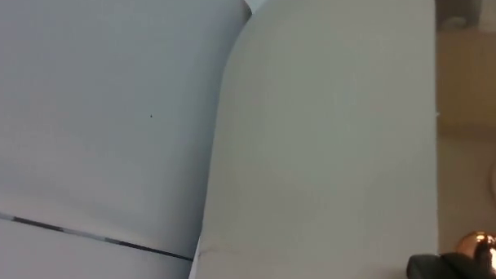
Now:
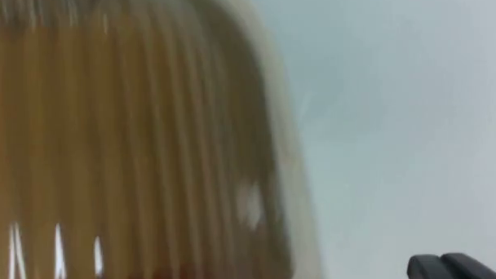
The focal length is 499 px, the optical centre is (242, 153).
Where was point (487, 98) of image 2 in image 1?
out of view
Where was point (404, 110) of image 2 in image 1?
out of view
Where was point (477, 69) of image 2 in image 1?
out of view
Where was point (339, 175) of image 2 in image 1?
out of view
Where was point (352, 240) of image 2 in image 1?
out of view
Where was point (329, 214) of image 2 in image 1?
out of view
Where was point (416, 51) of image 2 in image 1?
out of view
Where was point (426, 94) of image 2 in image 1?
out of view
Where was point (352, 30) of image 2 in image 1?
out of view
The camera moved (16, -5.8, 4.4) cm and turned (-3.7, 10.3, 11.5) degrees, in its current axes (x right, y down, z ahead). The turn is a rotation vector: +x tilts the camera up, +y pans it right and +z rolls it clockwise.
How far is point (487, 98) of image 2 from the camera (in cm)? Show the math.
In image 1: out of view, so can't triangulate
Depth ≈ 29.3 cm
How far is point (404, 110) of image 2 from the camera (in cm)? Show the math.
In image 1: out of view, so can't triangulate
Depth ≈ 30.8 cm
